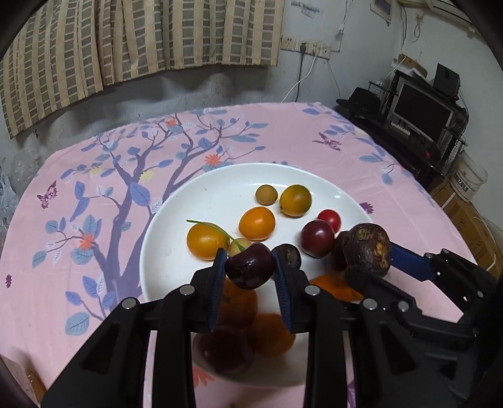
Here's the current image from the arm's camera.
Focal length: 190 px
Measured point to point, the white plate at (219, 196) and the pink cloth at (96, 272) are 177 mm apart.
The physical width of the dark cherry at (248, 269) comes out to 27 mm.
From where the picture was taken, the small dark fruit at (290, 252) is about 171 mm away.
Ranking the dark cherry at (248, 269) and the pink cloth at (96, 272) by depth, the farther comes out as the pink cloth.
